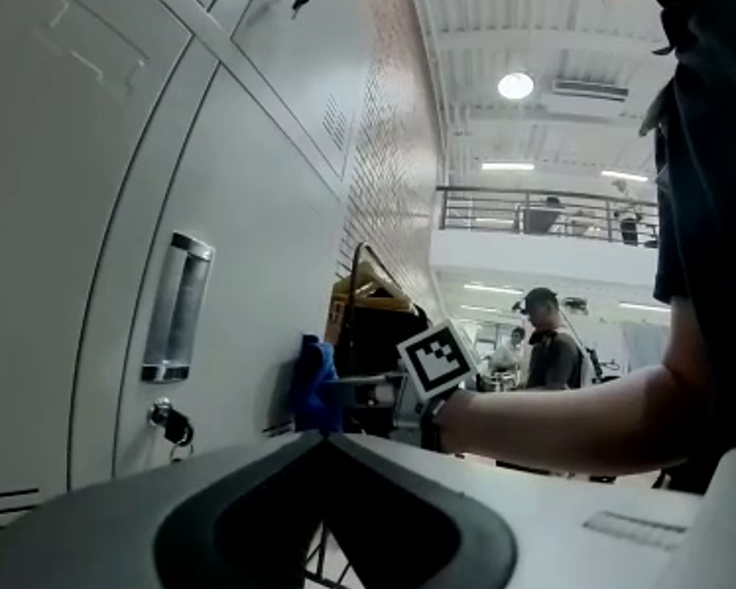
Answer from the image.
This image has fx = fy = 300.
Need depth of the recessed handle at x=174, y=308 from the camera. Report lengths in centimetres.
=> Close to 18.1 centimetres.
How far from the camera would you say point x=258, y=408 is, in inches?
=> I'd say 11.4 inches.
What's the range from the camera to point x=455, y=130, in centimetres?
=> That's 519.5 centimetres.
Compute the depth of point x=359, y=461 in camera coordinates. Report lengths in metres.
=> It's about 0.086 metres away.
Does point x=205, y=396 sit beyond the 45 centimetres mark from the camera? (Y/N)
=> N
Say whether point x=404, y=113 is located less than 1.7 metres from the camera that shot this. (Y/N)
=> N
